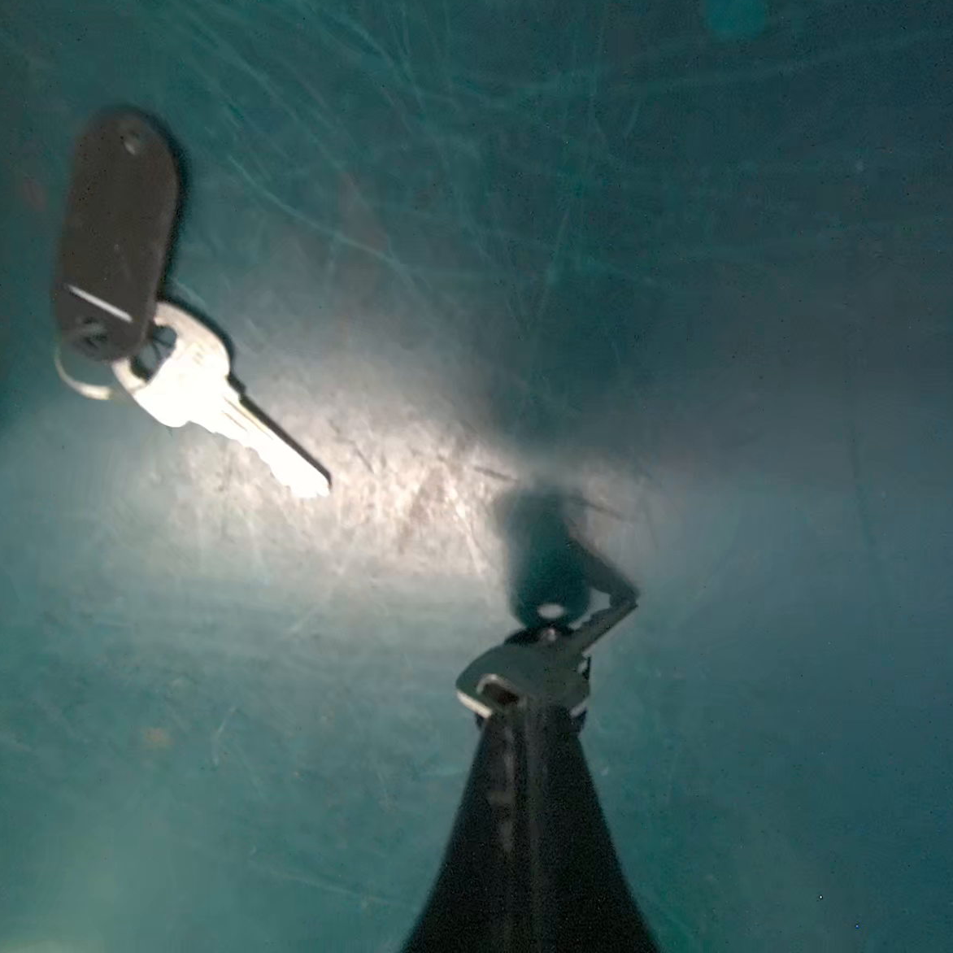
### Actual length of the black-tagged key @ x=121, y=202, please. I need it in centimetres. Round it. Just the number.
5

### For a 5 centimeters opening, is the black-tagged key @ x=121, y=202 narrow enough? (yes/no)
yes

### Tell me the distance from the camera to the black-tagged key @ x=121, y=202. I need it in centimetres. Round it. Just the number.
11

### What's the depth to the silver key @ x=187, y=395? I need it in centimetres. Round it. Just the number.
13

